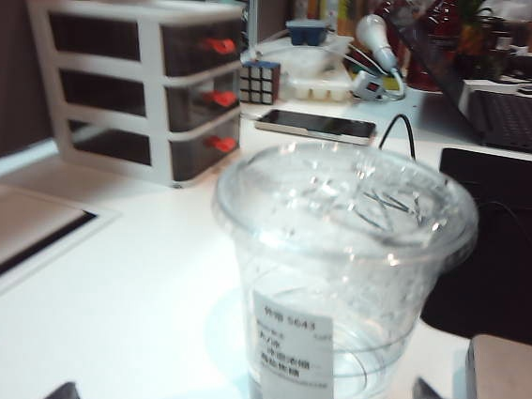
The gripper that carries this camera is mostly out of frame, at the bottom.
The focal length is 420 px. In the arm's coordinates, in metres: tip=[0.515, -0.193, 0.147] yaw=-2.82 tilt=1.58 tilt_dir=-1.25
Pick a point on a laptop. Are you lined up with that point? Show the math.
Laptop: at (526, 394)
Spot straight below the gripper: below the picture
Error right in the picture ~ 0.123 m
Error up in the picture ~ 0.077 m
Picture right, in the arm's axes = (cos(yaw), sin(yaw)) = (cos(-2.82), sin(-2.82)) = (-0.949, -0.316)
Picture up, in the arm's axes = (-sin(yaw), cos(yaw)) = (0.316, -0.949)
Move = error right * picture right + error up * picture up = 0.123 * (-0.949, -0.316) + 0.077 * (0.316, -0.949) = (-0.092, -0.112) m
Target = tip + move = (0.515, -0.193) + (-0.092, -0.112) = (0.423, -0.305) m
Distance to move = sqrt((-0.092)**2 + (-0.112)**2) = 0.145 m
Lined up (within 0.02 m)? 0.145 >= 0.02, so no
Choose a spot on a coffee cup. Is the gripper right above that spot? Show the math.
Coffee cup: at (343, 282)
Spot straight below the gripper: below the picture
Error right in the picture ~ 0.027 m
Error up in the picture ~ 0.040 m
Picture right, in the arm's axes = (cos(yaw), sin(yaw)) = (cos(-2.82), sin(-2.82)) = (-0.949, -0.316)
Picture up, in the arm's axes = (-sin(yaw), cos(yaw)) = (0.316, -0.949)
Move = error right * picture right + error up * picture up = 0.027 * (-0.949, -0.316) + 0.040 * (0.316, -0.949) = (-0.013, -0.046) m
Target = tip + move = (0.515, -0.193) + (-0.013, -0.046) = (0.502, -0.239) m
Distance to move = sqrt((-0.013)**2 + (-0.046)**2) = 0.048 m
Lined up (within 0.02 m)? 0.048 >= 0.02, so no
